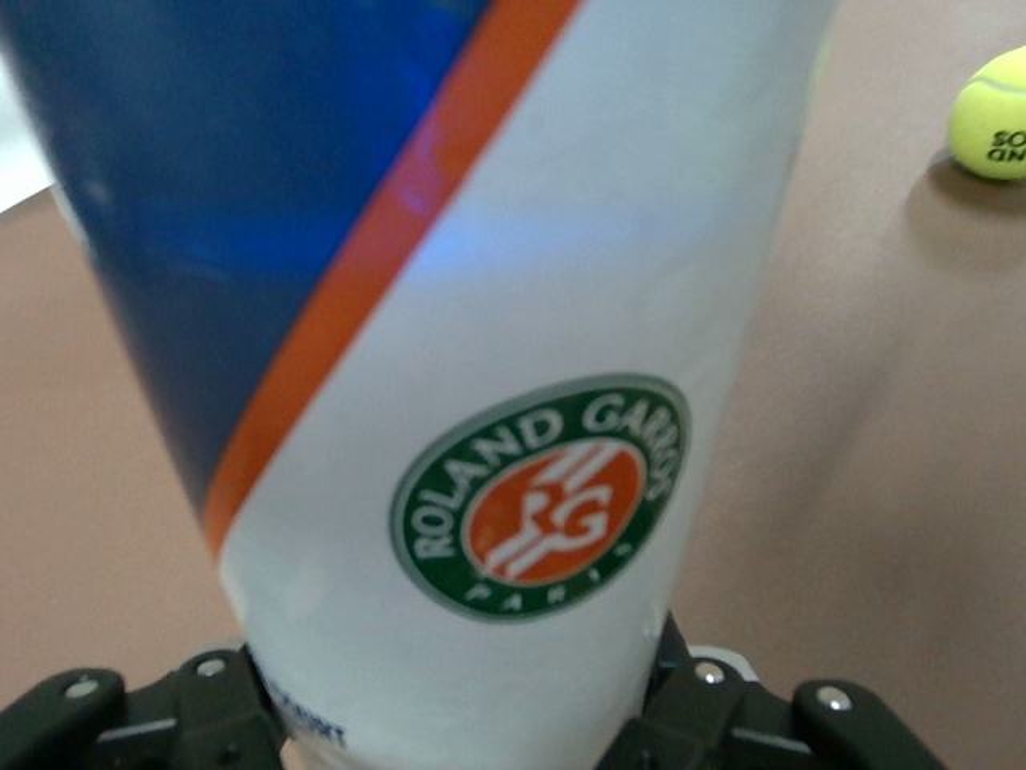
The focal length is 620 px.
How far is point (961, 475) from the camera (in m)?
0.25
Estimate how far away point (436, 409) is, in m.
0.07
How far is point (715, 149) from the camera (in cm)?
6.4
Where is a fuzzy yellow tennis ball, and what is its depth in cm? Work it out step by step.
Position in the image: (988, 113)
Edges: (987, 64), (987, 177)
Size in the image = 177 - 64 = 113 px
True size ~ 5.7 cm
Depth = focal length * true size / size in the image = 620 * 5.7 / 113 = 31.3 cm
